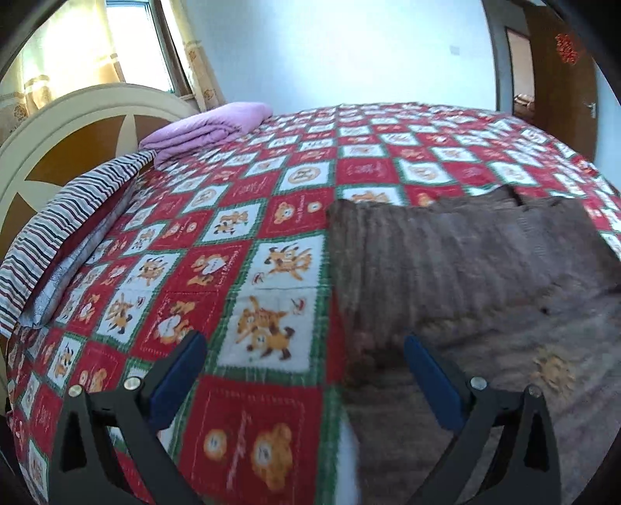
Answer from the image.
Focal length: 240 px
[request] Depth reading at point (x=170, y=83)?
[reply] 106.3 cm.
[request] How far into the scene is point (x=271, y=430), counting from the camera?
[reply] 12.2 cm.
[request] What is the depth value of point (x=391, y=297)?
[reply] 16.7 cm.
[request] Tell me the distance from the viewpoint to point (x=228, y=239).
[reply] 29.1 cm.
[request] Say how far point (x=391, y=297) is from point (x=228, y=239).
[reply] 21.1 cm.
[request] Give the depth of point (x=359, y=117) relative to the camera.
[reply] 66.9 cm.
[request] Need depth of point (x=273, y=101) from the camera.
[reply] 158.2 cm.
[request] Measure the straight-line distance from point (x=273, y=101) to point (x=233, y=374).
[reply] 200.5 cm.
